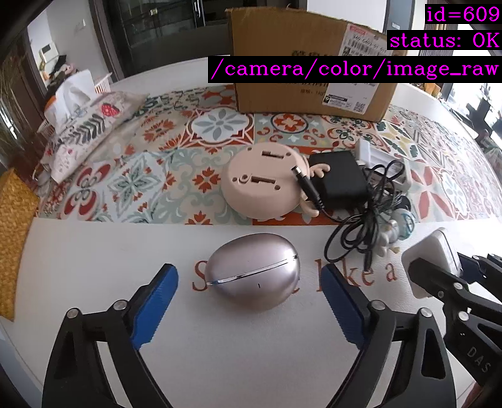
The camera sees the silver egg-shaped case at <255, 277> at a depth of 4.4 in.
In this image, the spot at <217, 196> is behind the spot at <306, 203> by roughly 1.6 in.
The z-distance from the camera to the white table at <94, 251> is 6.0 in.
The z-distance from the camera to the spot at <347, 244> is 5.0 in.
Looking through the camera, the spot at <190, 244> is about 6.1 in away.
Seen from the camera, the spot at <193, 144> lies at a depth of 8.5 in.
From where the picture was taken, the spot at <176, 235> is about 6.2 in away.
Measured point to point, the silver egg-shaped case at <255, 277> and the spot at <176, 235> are 3.3 in apart.
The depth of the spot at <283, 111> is 9.4 in.
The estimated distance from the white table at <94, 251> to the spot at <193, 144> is 6.7 in.
